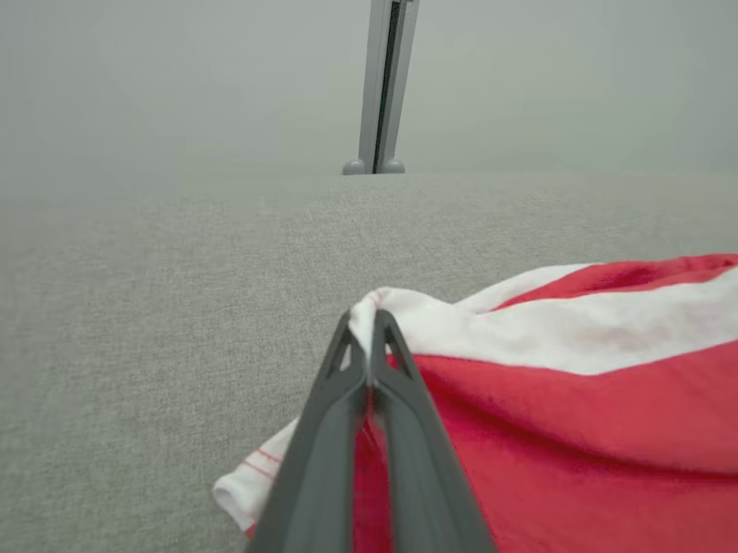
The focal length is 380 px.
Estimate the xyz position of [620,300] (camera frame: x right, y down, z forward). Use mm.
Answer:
(99, 10, 144)

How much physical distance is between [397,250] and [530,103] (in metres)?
0.59

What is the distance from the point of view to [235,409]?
0.15m

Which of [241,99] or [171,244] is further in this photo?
[241,99]

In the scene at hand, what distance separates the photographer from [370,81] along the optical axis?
0.59 meters

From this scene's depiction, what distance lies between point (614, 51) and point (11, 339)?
2.846 ft

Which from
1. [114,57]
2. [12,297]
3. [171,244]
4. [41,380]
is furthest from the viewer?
[114,57]

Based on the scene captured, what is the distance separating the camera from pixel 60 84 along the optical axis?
0.49 meters

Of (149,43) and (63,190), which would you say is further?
(63,190)

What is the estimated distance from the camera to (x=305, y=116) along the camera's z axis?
600 mm

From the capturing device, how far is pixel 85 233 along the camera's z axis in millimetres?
238

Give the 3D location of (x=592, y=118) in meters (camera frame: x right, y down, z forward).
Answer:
(0.434, -0.307, 0.724)

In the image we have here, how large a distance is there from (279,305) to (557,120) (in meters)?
0.72

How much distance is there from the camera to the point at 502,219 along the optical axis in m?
0.29

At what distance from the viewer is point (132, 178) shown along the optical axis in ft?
1.94

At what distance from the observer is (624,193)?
36.1 centimetres

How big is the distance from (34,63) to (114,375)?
1.768ft

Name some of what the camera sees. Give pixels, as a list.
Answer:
- shorts [653, 399]
